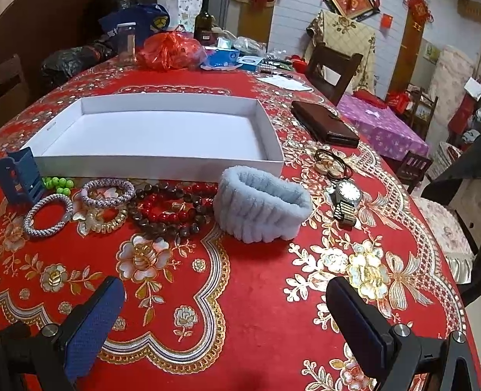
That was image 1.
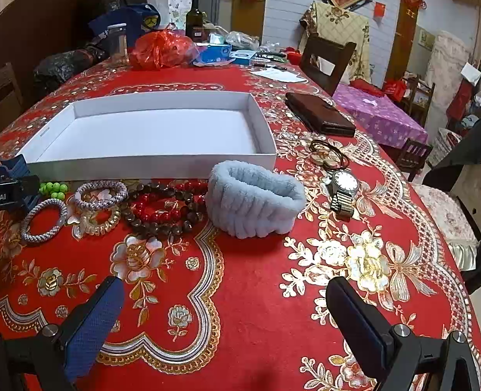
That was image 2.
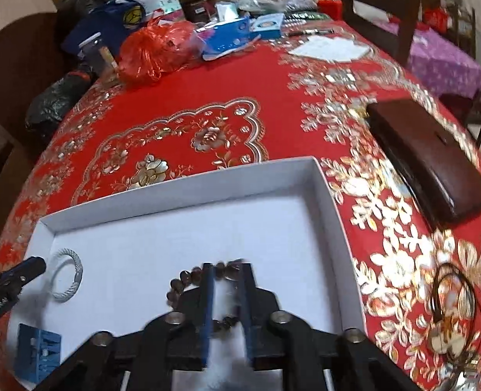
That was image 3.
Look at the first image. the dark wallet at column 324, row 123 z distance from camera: 408 mm
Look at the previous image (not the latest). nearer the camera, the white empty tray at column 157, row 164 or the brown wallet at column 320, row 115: The white empty tray
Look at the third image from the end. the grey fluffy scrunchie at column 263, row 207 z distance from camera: 179 mm
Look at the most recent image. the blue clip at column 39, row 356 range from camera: 125 mm
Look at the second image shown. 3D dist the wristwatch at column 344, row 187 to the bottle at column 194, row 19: 984 mm
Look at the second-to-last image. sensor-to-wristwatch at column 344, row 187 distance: 252 mm
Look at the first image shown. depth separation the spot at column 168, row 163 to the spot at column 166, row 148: 66 mm
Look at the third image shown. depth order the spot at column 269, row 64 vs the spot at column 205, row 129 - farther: The spot at column 269, row 64
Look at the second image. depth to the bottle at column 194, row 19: 811 mm
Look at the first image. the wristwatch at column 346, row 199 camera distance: 256 mm
